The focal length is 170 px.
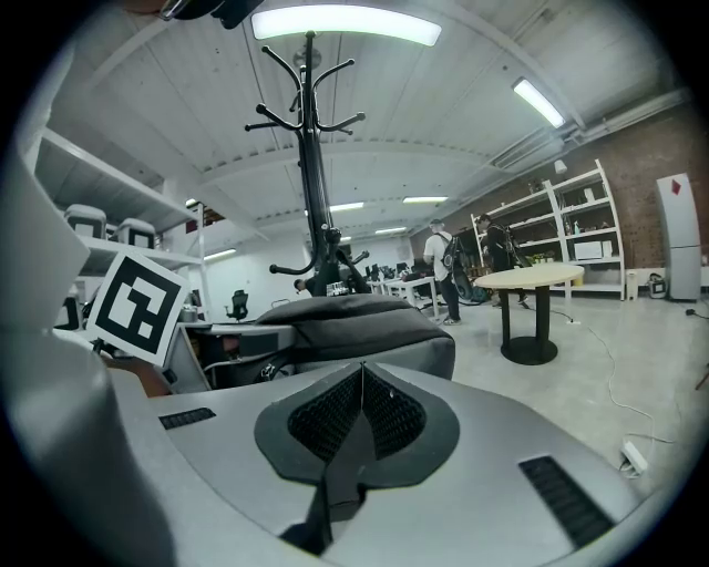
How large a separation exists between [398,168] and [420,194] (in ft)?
4.84

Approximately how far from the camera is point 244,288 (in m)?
4.13

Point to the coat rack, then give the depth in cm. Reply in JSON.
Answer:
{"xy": [315, 177], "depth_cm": 29.0}

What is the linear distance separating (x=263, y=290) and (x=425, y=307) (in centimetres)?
417.3

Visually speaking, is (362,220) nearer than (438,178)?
No

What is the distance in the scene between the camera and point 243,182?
2.07 meters

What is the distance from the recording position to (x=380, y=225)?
473.9 centimetres

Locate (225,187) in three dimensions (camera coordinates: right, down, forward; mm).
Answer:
(-2183, -1525, 2019)

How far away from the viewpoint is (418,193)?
3781 mm

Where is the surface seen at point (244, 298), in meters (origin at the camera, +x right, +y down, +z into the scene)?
(-3.089, 0.409, 3.853)

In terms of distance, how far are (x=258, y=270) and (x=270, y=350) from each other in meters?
4.90

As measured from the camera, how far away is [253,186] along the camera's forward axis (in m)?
2.28

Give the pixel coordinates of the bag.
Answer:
(359, 331)

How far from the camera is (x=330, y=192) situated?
314.3 centimetres

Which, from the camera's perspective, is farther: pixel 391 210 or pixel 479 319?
pixel 391 210

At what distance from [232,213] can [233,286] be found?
244.6cm

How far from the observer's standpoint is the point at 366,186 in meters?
3.17

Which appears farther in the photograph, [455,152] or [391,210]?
[391,210]

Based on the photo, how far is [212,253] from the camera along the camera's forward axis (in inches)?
147.01
